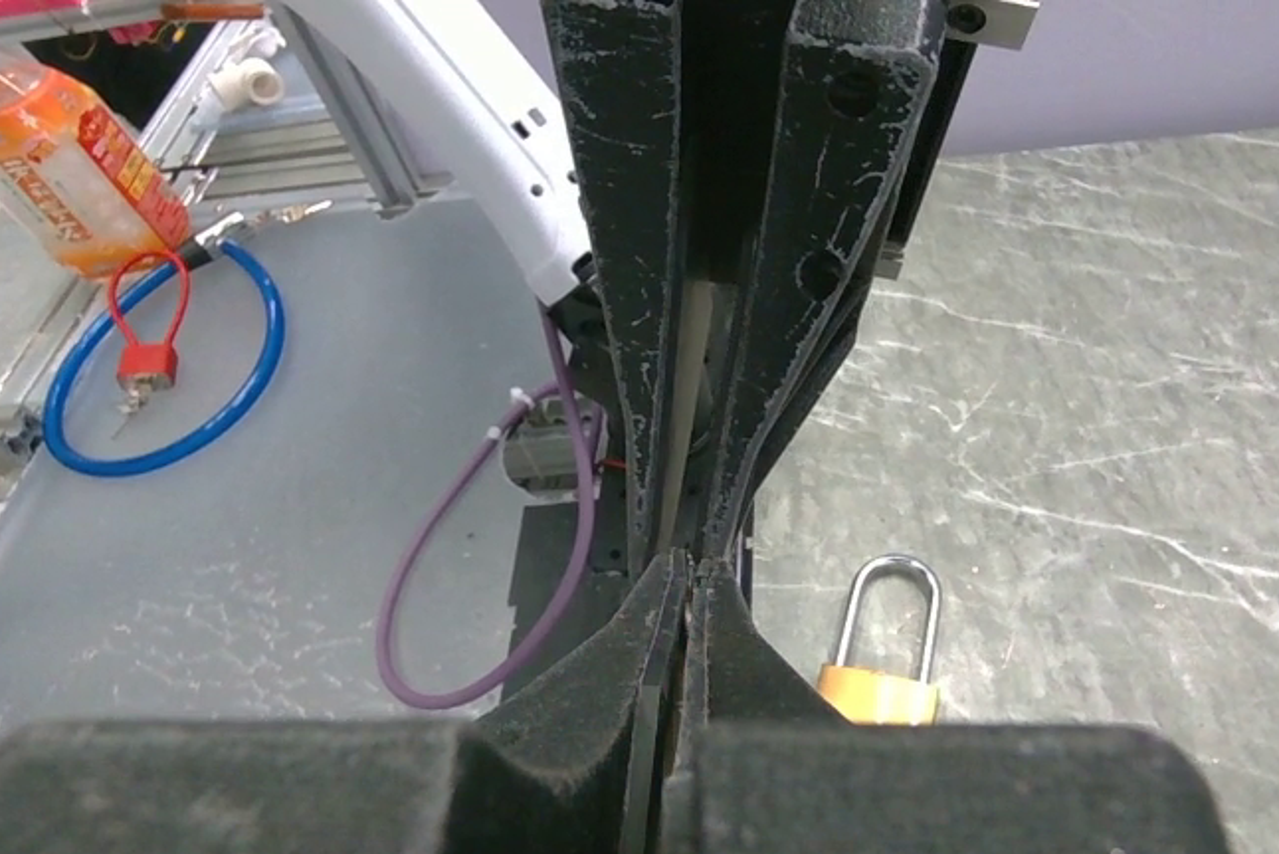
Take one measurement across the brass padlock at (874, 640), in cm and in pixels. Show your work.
True span ≈ 4.7 cm
Edge pixels: (840, 640), (935, 640)
Apparent span = 935 - 840 = 95 px
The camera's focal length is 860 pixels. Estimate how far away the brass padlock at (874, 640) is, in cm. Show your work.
Distance from the camera = focal length * true span / apparent span = 860 * 4.7 / 95 = 42.5 cm
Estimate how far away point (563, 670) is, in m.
0.09
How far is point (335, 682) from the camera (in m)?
0.46
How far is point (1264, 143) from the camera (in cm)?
61.2
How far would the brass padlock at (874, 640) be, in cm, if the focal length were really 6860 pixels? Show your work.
Distance from the camera = focal length * true span / apparent span = 6860 * 4.7 / 95 = 339.4 cm
